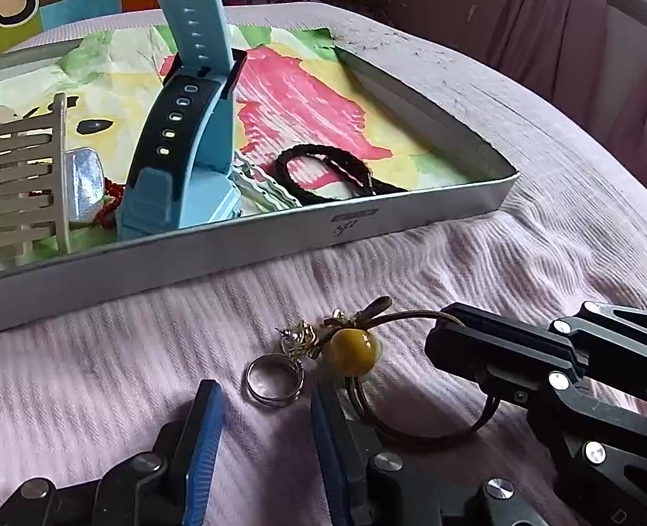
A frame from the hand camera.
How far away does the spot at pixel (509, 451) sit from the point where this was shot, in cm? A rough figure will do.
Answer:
12
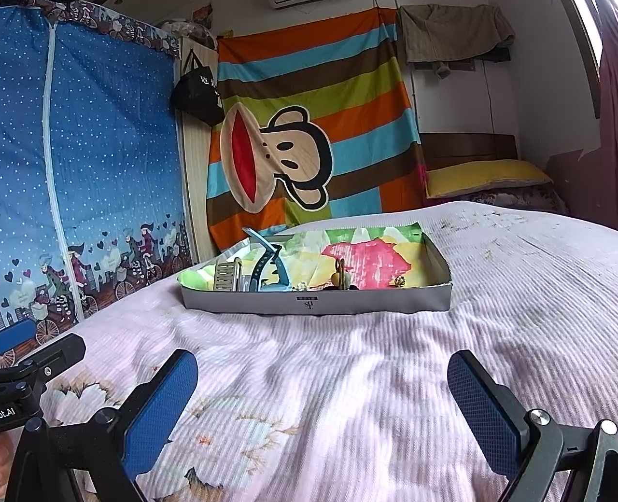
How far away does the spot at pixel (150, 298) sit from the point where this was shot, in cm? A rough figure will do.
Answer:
39
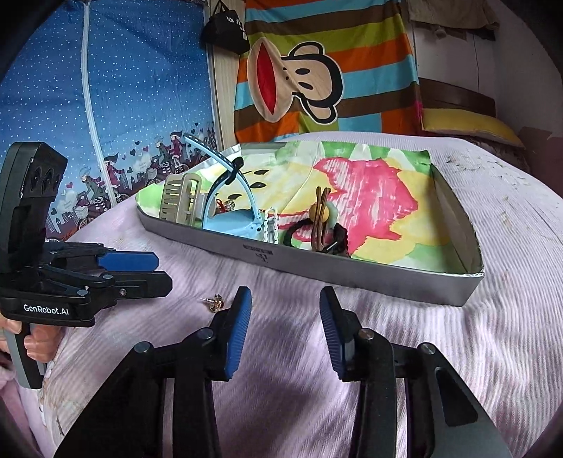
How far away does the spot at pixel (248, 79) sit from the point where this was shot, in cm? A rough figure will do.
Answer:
120
